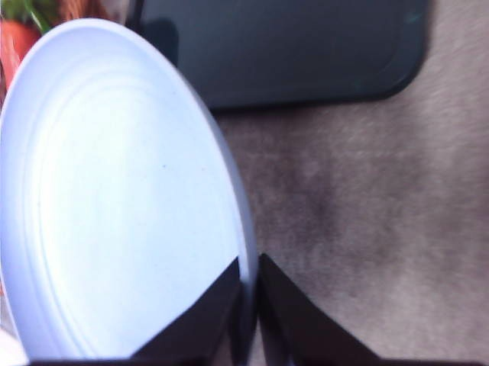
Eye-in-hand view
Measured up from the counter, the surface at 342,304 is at 0 millimeters.
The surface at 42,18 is 50 millimeters above the counter.
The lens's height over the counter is 186 millimeters.
